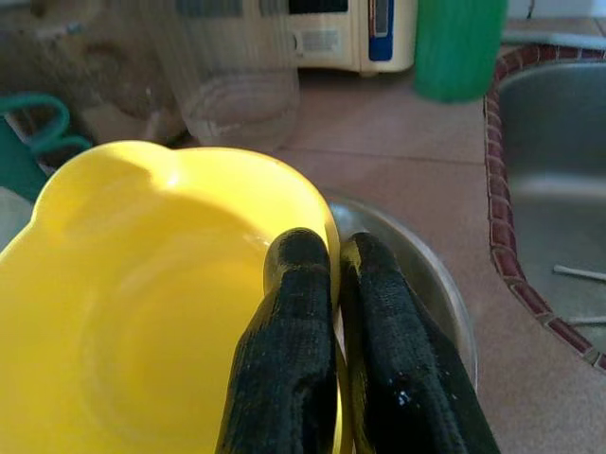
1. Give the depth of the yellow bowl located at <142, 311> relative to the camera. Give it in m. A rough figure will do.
0.15 m
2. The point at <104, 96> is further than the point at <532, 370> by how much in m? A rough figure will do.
0.08 m
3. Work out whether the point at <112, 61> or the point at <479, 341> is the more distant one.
The point at <112, 61>
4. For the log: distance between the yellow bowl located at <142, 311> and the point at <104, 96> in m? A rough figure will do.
0.15 m
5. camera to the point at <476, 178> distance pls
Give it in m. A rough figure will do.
0.24 m
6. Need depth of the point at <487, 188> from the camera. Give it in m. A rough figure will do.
0.23 m
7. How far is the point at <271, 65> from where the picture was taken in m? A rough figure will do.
0.26 m
